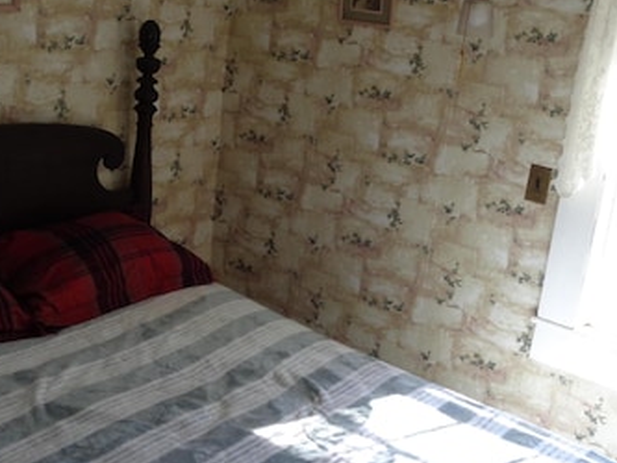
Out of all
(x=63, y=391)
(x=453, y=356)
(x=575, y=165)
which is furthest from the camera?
(x=453, y=356)

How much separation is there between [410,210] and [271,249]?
0.76 metres

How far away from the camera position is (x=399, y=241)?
3.38m

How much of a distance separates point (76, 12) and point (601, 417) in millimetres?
2364

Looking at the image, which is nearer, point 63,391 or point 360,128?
point 63,391

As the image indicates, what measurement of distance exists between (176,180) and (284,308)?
29.2 inches

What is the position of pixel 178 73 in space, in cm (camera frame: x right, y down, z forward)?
(-55, -67, 356)

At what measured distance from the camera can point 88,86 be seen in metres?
3.22

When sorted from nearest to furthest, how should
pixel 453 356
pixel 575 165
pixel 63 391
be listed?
pixel 63 391
pixel 575 165
pixel 453 356

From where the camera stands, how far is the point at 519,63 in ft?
9.73

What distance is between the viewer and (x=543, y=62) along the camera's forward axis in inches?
115

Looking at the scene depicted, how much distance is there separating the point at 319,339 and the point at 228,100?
1370 millimetres

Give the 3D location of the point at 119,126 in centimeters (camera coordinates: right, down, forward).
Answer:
(-76, -42, 340)

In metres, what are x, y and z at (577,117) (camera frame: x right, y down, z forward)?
(0.87, -0.37, 2.80)

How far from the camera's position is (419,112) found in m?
3.24

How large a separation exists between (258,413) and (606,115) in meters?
1.44

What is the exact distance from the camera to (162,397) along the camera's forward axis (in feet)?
7.95

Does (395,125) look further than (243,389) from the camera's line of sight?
Yes

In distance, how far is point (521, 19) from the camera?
293 cm

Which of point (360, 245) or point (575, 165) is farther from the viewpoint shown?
point (360, 245)

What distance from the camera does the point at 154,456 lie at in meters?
2.15

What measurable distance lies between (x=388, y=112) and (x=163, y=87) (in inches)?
37.1

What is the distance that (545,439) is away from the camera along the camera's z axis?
248 centimetres
